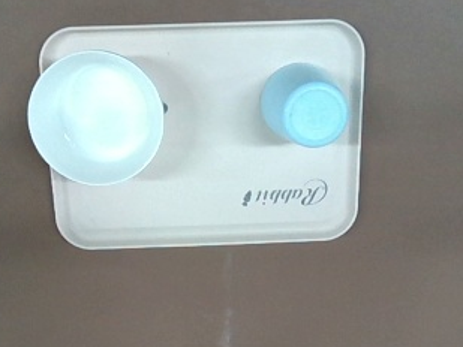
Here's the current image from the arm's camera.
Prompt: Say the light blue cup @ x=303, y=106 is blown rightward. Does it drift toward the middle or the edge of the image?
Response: the edge

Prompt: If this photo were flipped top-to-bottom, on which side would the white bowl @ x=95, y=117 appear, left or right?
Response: left

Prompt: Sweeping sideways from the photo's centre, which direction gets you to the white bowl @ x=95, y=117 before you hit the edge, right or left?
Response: left

